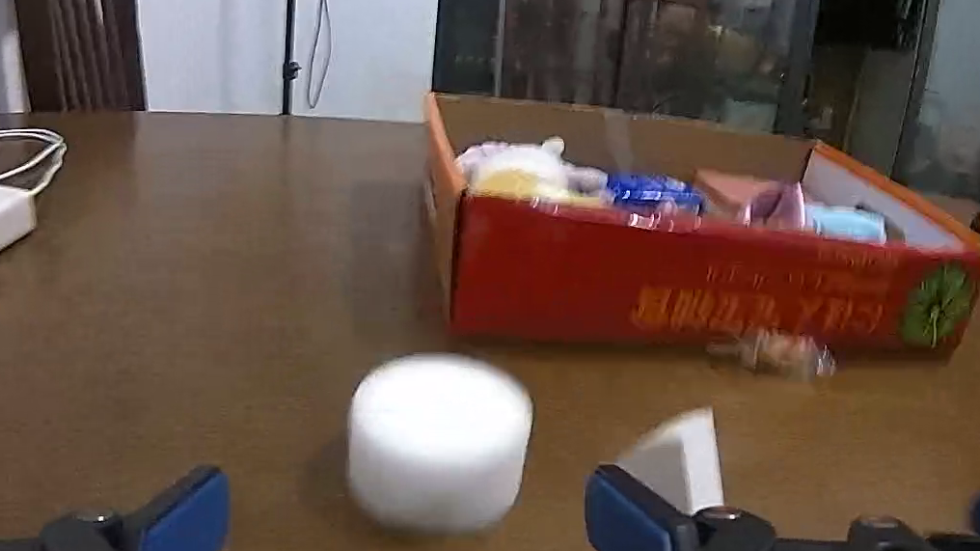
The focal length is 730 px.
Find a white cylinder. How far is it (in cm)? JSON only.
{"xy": [438, 425], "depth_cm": 22.1}
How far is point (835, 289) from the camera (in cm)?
33.1
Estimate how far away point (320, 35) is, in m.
1.851
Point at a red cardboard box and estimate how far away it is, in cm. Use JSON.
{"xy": [534, 272], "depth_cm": 32.2}
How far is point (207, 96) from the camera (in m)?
1.779
